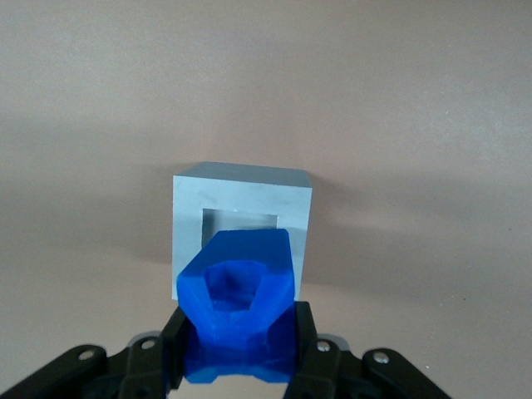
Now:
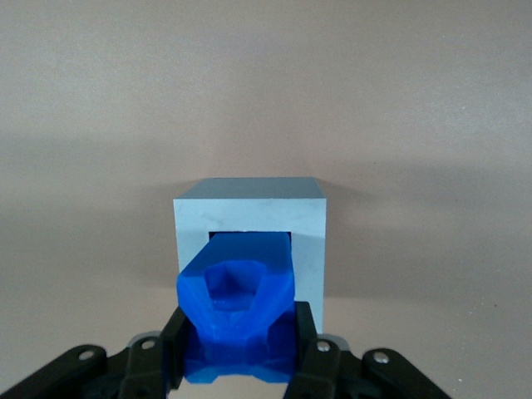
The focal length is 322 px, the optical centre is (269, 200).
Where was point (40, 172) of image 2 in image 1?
[47, 144]
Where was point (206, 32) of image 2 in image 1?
[213, 24]
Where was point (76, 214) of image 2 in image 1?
[79, 186]
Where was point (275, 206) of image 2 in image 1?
[265, 188]
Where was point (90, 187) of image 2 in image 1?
[93, 162]
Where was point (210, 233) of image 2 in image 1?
[204, 211]
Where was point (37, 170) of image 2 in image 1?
[45, 143]
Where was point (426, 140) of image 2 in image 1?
[411, 141]
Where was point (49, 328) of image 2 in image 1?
[45, 293]
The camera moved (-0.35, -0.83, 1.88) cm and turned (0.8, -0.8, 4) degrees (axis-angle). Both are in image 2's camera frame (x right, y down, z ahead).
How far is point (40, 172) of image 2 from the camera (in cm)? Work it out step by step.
Match in image 1: (47, 144)
Lens distortion: small
With the camera's turn undone = (47, 144) rotated by (-0.8, 0.8, -4) degrees = (51, 164)
Parallax in x = 51 − 40 = 11 px
Pixels from centre = 51 − 269 = -218 px
Depth = (focal length × move right − pixels from centre × move ahead) / parallax = (322 × (-0.35) − (-218) × 1.88) / 11 = (-112.7 − (-409.84)) / 11 = 297.14 / 11 = 27.0 cm
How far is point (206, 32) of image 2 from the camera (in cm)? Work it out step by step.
Match in image 1: (213, 24)
Lens distortion: small
With the camera's turn undone = (213, 24) rotated by (-0.8, 0.8, -4) degrees = (206, 34)
Parallax in y = 34 − 32 = 2 px, too small to triangulate
Estimated depth ≈ 24.0 cm
